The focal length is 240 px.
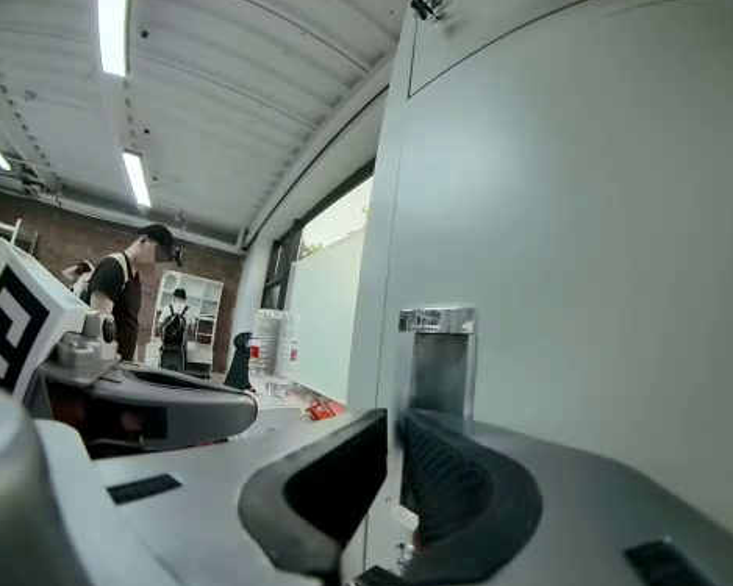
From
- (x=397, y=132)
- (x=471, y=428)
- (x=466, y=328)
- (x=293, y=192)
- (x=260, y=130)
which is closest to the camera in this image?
(x=471, y=428)

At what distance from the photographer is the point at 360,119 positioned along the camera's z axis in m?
1.394

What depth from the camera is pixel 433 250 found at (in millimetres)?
117

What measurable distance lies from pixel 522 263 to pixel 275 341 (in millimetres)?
1241

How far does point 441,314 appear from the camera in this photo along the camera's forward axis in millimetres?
108

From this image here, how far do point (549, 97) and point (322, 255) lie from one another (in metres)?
2.113

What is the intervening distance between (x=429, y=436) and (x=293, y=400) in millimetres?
1286

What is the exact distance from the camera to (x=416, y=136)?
137mm

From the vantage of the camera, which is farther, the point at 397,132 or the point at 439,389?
the point at 397,132

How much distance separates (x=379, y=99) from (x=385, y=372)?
5.562 feet

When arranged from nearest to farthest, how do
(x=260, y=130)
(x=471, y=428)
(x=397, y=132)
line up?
1. (x=471, y=428)
2. (x=397, y=132)
3. (x=260, y=130)

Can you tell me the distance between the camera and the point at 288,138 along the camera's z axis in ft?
6.252

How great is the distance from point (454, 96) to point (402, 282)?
0.124 m

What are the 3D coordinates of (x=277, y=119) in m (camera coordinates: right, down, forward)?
(-0.784, -1.440, 1.689)

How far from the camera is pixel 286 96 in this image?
1.463 metres

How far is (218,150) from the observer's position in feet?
6.601

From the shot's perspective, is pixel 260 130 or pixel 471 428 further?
pixel 260 130

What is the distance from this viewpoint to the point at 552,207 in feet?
0.247

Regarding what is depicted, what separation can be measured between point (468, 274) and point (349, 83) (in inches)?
76.11

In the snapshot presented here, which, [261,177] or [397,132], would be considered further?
[261,177]

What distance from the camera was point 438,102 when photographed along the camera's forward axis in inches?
5.00

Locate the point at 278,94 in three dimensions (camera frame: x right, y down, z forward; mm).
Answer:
(-706, -1487, 1450)

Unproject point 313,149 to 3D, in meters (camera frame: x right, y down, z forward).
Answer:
(-0.471, -1.201, 1.807)
